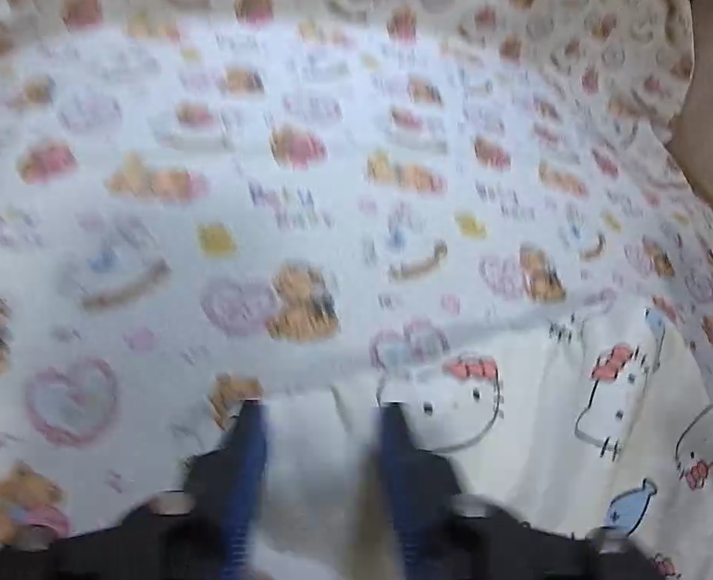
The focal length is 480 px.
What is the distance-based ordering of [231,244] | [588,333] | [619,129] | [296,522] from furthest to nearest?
1. [619,129]
2. [231,244]
3. [588,333]
4. [296,522]

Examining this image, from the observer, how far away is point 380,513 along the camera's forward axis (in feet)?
0.40

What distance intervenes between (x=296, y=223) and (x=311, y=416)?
0.10 meters

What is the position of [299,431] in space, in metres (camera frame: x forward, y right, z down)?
(0.134, -0.016, 0.041)

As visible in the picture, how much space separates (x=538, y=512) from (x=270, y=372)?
107mm

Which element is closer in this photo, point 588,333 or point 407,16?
point 588,333

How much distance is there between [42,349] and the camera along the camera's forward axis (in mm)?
146

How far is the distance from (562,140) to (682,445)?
0.27 m

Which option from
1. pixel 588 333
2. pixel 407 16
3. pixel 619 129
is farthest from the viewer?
pixel 619 129

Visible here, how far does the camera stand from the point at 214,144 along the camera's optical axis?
0.23 metres

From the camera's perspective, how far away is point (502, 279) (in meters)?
0.23

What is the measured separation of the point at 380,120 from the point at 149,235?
166 mm

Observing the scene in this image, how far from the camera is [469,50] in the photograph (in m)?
0.41

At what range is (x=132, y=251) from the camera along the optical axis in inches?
7.15

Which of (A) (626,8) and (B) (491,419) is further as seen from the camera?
(A) (626,8)

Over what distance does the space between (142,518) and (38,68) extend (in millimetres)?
304

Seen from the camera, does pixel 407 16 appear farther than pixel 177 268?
Yes

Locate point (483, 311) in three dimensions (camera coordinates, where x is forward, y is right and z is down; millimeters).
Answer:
(218, 60, 10)

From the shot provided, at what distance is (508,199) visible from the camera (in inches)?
10.89

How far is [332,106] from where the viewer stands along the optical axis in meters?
0.28

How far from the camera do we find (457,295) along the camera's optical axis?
0.22 meters

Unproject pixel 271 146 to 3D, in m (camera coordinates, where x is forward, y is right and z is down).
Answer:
(0.244, -0.045, -0.077)

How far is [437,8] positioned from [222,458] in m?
0.41
